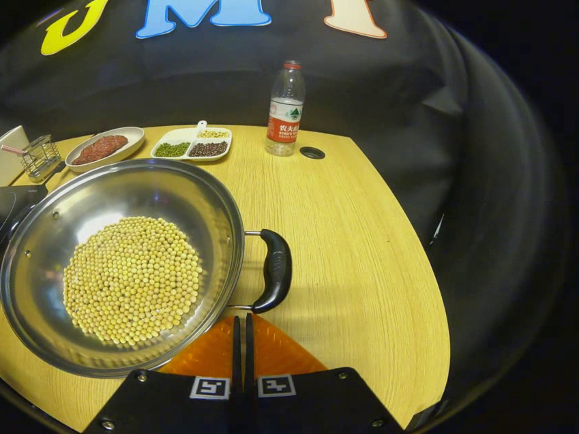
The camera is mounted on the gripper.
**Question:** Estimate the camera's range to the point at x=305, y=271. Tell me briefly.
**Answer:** Somewhere near 23.9 cm.

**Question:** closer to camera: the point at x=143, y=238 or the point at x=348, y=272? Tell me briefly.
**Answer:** The nearer one is the point at x=143, y=238.

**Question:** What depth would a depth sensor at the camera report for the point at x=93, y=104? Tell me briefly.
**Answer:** 38.3 cm.

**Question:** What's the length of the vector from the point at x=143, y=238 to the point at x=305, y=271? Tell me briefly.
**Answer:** About 18.8 cm, straight-line.

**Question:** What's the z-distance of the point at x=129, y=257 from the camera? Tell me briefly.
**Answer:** It's roughly 18.1 cm from the lens.

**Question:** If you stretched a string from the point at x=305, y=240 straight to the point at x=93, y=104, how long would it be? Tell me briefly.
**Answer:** 75.2 cm

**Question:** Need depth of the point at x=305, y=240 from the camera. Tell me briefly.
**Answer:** About 27.5 cm from the camera.

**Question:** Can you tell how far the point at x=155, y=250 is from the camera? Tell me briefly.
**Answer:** Its depth is about 19.5 cm.

